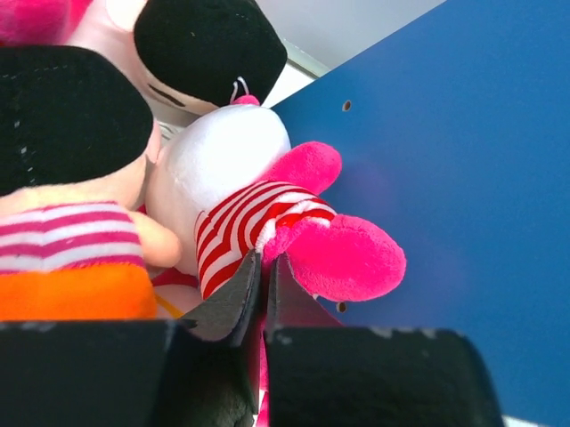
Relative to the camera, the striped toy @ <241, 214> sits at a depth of 0.159 meters.
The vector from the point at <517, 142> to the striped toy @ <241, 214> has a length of 0.120 meters.
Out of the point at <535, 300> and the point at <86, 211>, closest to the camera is the point at <535, 300>.
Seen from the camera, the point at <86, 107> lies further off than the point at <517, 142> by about 0.031 meters.
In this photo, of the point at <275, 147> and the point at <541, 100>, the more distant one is the point at <275, 147>.
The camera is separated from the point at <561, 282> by 0.121 meters.
